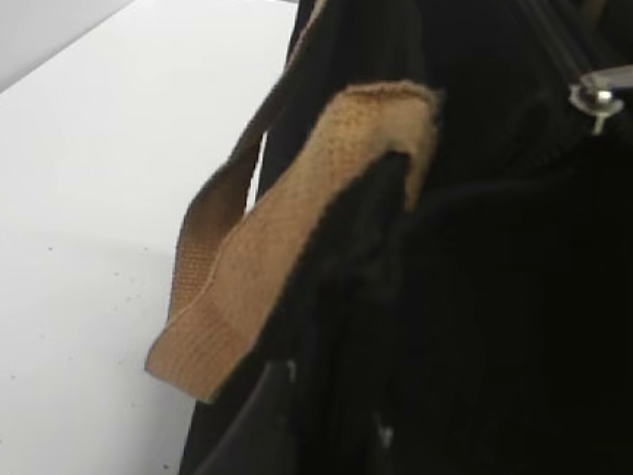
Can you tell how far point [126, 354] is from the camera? 29.1 centimeters
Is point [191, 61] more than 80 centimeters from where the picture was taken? No
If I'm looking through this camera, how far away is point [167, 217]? 37.1 centimeters
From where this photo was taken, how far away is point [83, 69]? 49.7 centimeters
